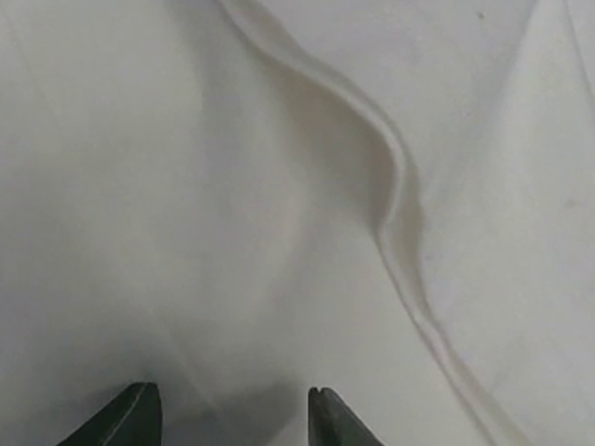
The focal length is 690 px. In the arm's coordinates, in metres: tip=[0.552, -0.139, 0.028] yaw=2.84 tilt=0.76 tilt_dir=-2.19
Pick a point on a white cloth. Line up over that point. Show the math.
White cloth: at (500, 6)
Spot straight below the gripper: (219, 385)
Error right in the picture: about 0.069 m
Error up in the picture: about 0.089 m
Picture right, in the arm's axes = (cos(yaw), sin(yaw)) = (cos(2.84), sin(2.84)) = (-0.955, 0.297)
Picture up, in the arm's axes = (-sin(yaw), cos(yaw)) = (-0.297, -0.955)
Move = error right * picture right + error up * picture up = 0.069 * (-0.955, 0.297) + 0.089 * (-0.297, -0.955) = (-0.092, -0.065) m
Goal = tip + move = (0.552, -0.139) + (-0.092, -0.065) = (0.460, -0.204) m
Distance to move = sqrt((-0.092)^2 + (-0.065)^2) = 0.113 m
Already lined up (within 0.02 m)? 0.113 >= 0.02, so no
